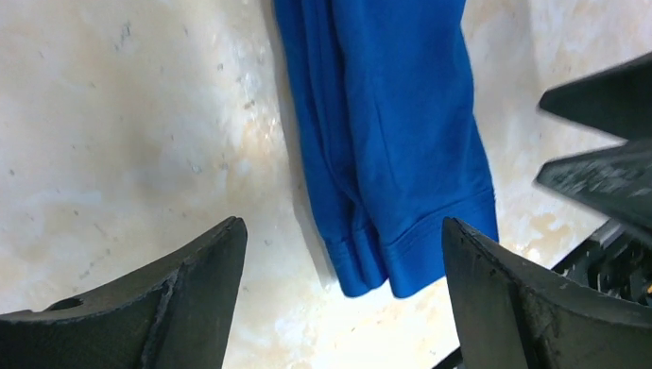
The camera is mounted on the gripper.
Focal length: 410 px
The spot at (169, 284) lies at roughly 3.4 inches from the camera.
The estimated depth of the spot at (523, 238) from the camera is 10.9 inches.
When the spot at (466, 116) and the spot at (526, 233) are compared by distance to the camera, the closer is the spot at (466, 116).
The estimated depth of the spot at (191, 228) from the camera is 6.5 inches.
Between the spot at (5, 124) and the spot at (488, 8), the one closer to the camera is the spot at (5, 124).
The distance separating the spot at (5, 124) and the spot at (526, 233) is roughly 11.3 inches.
